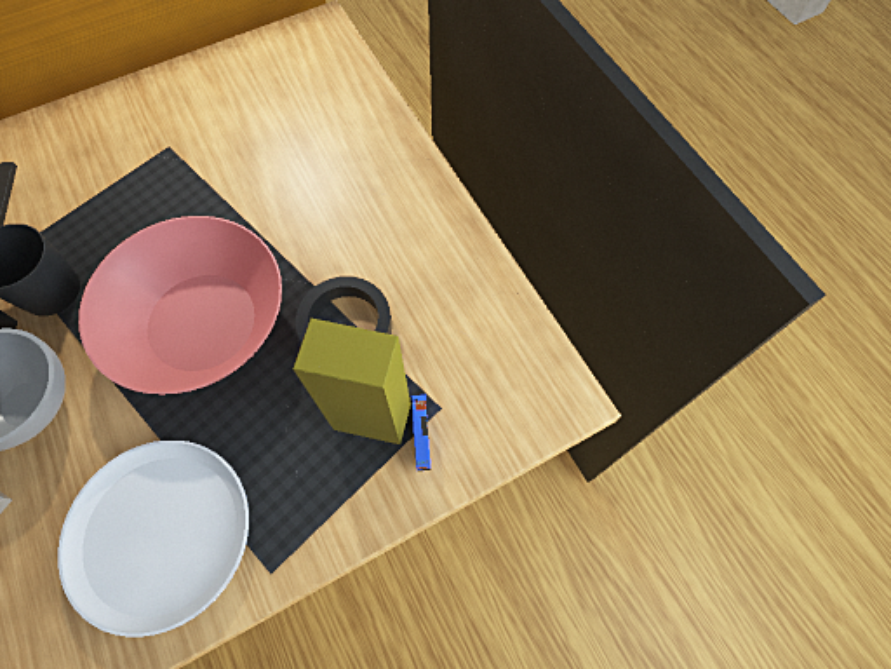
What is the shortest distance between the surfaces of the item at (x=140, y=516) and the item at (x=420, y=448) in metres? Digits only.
0.17
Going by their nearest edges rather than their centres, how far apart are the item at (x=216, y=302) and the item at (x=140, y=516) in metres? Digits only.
0.05
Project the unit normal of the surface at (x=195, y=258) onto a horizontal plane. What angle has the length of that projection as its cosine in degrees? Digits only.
42
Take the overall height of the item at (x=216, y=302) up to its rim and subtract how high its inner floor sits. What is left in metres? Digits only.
0.05
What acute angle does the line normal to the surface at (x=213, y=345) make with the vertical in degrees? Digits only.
0
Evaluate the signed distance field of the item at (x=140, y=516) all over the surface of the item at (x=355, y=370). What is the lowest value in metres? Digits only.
0.10
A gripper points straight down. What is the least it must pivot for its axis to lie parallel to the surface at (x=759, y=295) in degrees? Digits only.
0
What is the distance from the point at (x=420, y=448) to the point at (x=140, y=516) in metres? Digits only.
0.28
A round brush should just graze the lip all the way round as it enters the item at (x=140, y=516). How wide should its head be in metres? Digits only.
0.17
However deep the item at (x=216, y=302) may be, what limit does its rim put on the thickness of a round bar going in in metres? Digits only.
0.20
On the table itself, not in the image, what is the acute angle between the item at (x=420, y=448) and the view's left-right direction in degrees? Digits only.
85
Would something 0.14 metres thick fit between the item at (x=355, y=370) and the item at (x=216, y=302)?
No
